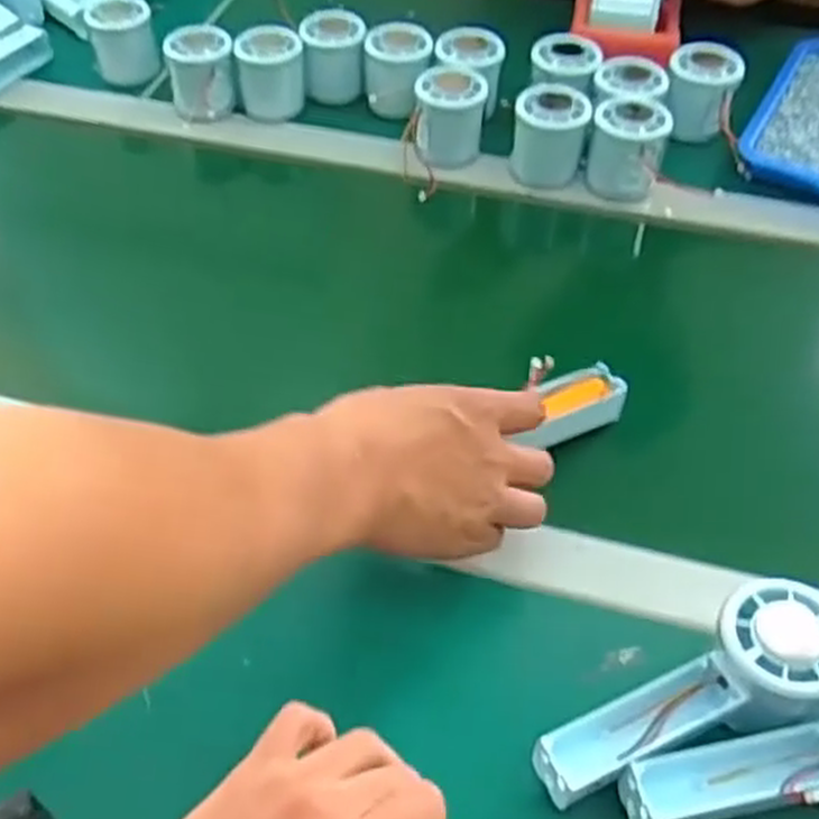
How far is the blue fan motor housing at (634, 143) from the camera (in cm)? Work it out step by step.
Edge pixels: (629, 96), (629, 203)
True size: about 8.3 cm
Size in the image = 203 - 96 = 107 px
Focal length: about 880 px
Distance = focal length * true size / size in the image = 880 * 8.3 / 107 = 68.3 cm
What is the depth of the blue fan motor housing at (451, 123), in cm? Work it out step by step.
Edge pixels: (450, 65), (450, 169)
True size: about 8.5 cm
Size in the image = 169 - 65 = 104 px
Distance = focal length * true size / size in the image = 880 * 8.5 / 104 = 71.9 cm
